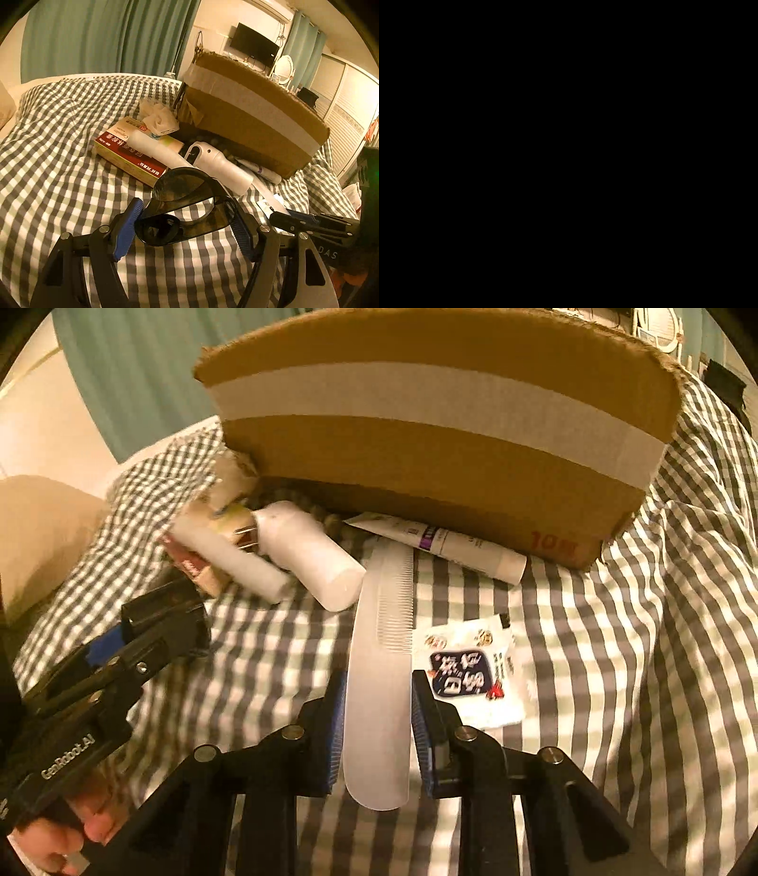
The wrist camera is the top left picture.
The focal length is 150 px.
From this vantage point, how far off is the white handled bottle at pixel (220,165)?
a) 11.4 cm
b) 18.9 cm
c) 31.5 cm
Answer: b
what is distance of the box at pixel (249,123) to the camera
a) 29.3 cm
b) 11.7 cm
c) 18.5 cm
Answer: c
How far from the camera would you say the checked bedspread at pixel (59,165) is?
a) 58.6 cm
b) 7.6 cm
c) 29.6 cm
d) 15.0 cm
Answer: d
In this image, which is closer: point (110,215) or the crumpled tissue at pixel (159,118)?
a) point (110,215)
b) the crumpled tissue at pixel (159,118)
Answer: a
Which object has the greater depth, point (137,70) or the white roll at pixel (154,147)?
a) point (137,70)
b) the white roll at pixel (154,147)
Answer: a
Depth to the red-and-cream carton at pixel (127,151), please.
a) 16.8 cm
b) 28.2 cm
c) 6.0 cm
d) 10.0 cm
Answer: a
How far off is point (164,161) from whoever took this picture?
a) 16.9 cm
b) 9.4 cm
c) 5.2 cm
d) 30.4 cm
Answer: a
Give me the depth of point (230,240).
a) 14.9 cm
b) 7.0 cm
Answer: a
